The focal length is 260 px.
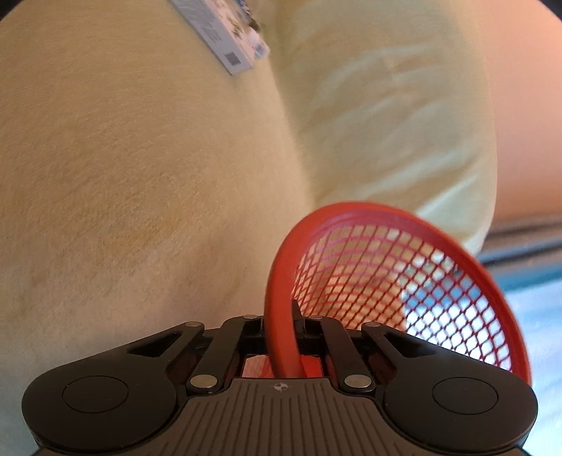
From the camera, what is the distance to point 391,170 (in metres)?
0.486

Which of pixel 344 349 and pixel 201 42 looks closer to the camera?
pixel 344 349

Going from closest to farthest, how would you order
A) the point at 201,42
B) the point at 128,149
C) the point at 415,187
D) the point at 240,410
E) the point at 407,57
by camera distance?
the point at 240,410, the point at 128,149, the point at 201,42, the point at 407,57, the point at 415,187

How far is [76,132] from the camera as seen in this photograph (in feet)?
0.289

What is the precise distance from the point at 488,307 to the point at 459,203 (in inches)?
16.70

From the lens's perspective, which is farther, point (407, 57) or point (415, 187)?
point (415, 187)

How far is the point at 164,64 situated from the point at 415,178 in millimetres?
491

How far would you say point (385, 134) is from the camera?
1.489 feet

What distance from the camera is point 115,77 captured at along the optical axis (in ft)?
0.347

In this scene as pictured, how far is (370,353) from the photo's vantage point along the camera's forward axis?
0.254 feet

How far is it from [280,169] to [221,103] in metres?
0.172

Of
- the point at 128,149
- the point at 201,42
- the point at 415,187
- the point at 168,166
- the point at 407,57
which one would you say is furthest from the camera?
the point at 415,187

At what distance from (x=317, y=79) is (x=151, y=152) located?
0.418 metres

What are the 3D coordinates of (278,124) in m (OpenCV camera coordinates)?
(0.003, -0.195, 0.404)

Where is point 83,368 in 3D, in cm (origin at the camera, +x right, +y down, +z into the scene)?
(-5.1, 3.3, 5.1)

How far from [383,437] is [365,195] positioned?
1.747ft

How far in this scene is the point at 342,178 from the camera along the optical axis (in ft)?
1.716

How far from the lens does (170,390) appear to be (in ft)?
0.167

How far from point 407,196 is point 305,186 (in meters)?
0.215

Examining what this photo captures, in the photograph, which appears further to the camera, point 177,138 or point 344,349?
point 177,138

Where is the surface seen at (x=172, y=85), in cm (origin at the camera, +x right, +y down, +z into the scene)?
(-7.4, -11.4, 15.5)

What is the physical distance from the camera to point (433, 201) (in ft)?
1.590

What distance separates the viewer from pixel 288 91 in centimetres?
45.7
